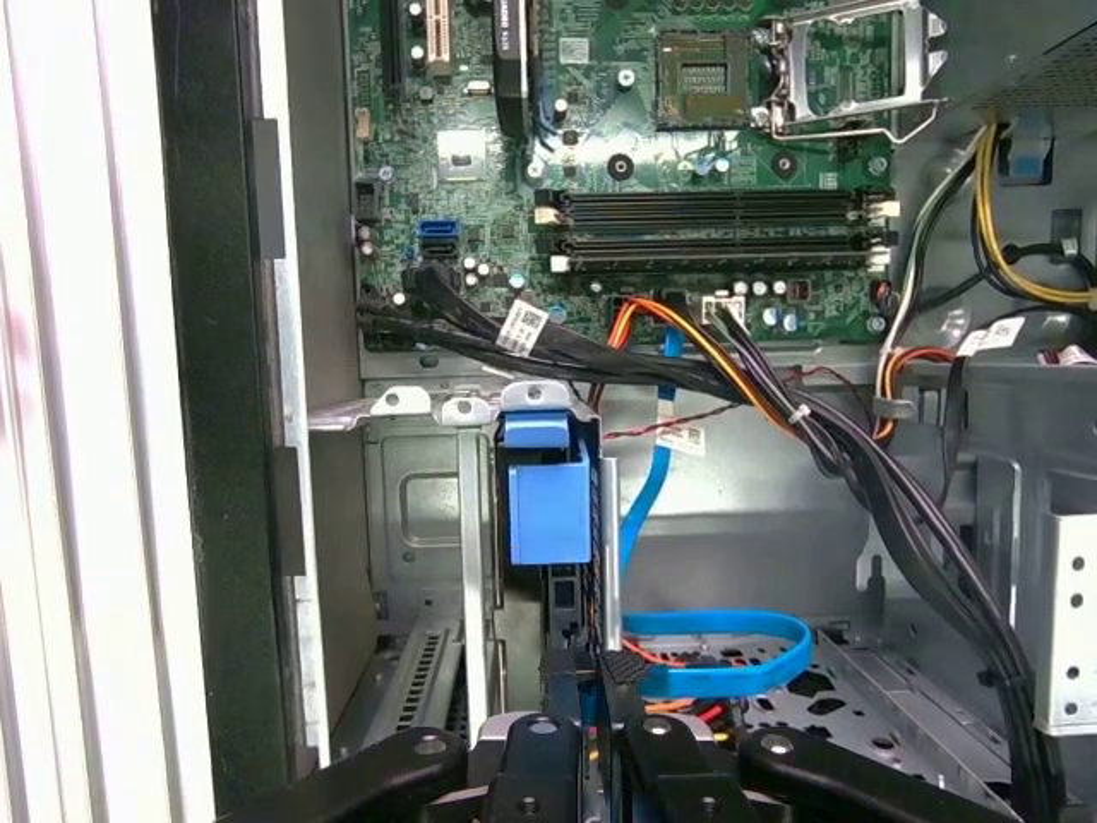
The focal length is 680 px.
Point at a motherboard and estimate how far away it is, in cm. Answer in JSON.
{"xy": [576, 153], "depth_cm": 30.7}
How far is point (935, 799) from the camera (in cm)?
9.2
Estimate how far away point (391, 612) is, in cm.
33.4
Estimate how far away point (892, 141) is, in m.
0.307
